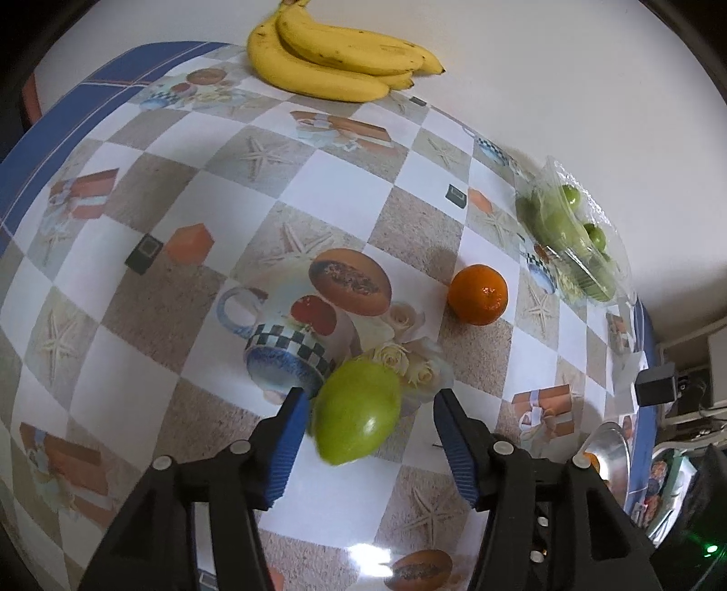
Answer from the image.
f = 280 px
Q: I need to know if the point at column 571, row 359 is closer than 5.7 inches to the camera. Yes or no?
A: no
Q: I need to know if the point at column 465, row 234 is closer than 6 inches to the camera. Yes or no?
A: no
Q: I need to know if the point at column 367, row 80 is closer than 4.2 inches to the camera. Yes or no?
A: no
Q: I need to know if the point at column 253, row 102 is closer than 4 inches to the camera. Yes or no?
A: no
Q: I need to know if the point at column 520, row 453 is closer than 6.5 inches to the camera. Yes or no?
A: yes
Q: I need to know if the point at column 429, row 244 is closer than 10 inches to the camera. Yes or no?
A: yes
